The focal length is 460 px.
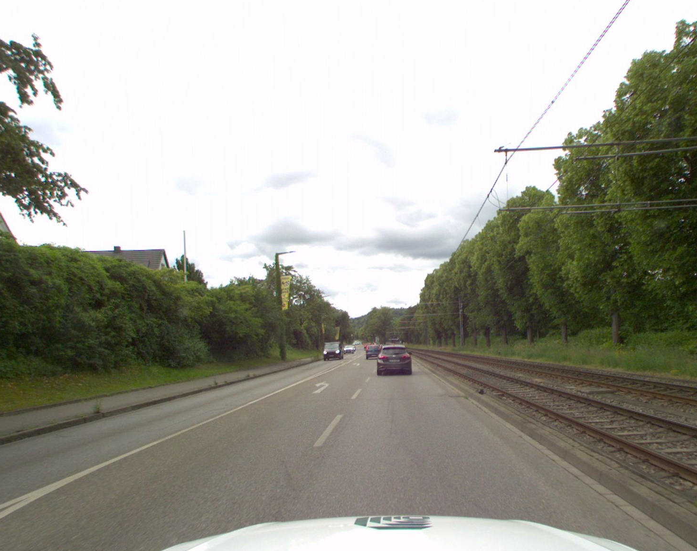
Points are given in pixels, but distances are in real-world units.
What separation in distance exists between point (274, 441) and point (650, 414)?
695cm

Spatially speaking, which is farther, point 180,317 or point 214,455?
point 180,317

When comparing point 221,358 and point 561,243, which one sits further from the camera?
point 221,358

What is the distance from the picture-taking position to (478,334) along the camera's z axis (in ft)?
233

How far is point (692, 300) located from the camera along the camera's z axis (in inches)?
770

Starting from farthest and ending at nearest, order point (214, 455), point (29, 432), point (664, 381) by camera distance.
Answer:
point (664, 381)
point (29, 432)
point (214, 455)

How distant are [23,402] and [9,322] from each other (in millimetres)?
5039

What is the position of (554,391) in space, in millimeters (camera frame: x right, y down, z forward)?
(6248, 3430, 13110)

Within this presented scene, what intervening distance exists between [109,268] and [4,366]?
8195mm

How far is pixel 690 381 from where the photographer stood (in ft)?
43.3

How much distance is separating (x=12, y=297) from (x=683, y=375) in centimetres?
2280

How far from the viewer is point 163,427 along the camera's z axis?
9.68 meters

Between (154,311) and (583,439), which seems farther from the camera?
(154,311)

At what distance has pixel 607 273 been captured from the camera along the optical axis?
93.6 ft

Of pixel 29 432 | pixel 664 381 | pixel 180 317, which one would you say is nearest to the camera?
pixel 29 432

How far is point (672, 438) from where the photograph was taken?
6.75m

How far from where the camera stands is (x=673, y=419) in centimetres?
808

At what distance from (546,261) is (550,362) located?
939cm

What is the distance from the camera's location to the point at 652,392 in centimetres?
1139

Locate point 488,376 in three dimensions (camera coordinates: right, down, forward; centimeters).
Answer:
(664, 467, 2078)

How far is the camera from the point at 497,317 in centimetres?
4818

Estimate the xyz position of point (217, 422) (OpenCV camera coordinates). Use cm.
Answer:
(-276, 310, 973)

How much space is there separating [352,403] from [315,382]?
7944 mm
